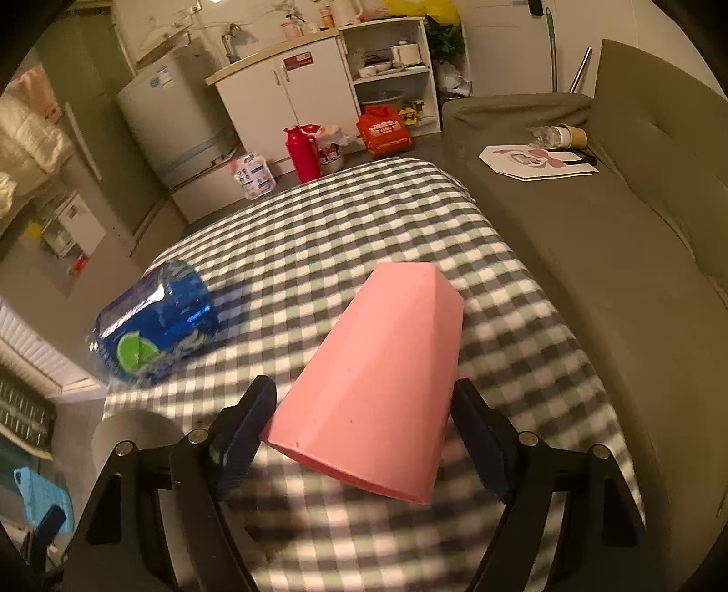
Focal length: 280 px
Tell me how far into the scene the faceted pink cup located at (x=378, y=387) sits, measured from the camera. In m, please. Answer in JSON. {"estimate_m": 0.087}
How far into the scene is point (x=383, y=102), counting from the camera in m? Answer in JSON. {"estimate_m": 1.358}
From where this photo was taken, how far away is the checked desk located at (x=410, y=237) in m? Answer in JSON. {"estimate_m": 0.208}
Let me know the depth of point (x=555, y=181). In m, please. Answer in JSON. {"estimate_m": 0.525}
Report the point-to-point distance between the faceted pink cup located at (x=378, y=387) and the checked desk located at (x=410, y=237). In m, please. Answer in JSON. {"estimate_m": 0.147}
please estimate depth for point (x=569, y=433)
In m, please. Answer in JSON. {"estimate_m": 0.102}
Is point (x=204, y=223) farther from the camera than point (x=377, y=517), or is it the other way around? Answer in JSON. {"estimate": "point (x=204, y=223)"}
